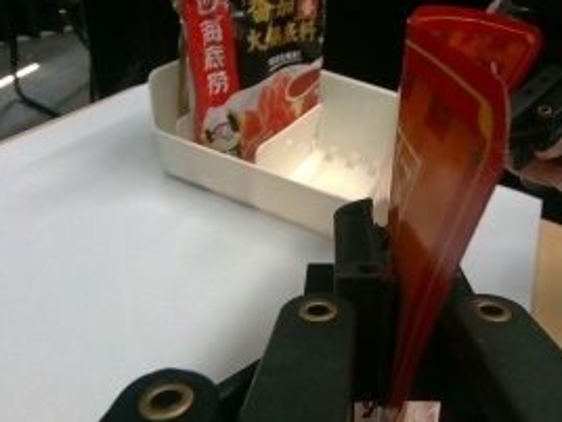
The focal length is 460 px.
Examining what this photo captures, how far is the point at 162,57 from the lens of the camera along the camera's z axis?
4.924 ft

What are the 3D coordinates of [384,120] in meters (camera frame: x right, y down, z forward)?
(0.104, -0.089, 0.446)

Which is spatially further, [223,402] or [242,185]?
[242,185]

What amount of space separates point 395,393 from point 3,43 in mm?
2633

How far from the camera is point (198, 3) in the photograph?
34.8 centimetres

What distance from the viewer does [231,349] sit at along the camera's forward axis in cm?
30.0

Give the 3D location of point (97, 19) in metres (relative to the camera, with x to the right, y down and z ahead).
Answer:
(-0.534, -0.562, 1.429)

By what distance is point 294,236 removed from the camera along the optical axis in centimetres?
39.6

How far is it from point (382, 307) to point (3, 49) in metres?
2.61

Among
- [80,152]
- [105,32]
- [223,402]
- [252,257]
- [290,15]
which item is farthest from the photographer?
[105,32]

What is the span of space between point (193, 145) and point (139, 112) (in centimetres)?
18.1

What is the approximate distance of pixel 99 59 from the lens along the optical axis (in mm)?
1500

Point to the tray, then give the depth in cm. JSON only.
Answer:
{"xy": [206, 162], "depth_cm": 40.7}

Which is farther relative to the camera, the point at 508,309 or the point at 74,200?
the point at 74,200

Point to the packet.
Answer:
(447, 131)

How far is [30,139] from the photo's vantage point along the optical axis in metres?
0.48

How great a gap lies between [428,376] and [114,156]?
0.44 metres

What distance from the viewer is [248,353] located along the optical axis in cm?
29.8

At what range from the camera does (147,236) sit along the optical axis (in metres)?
0.38
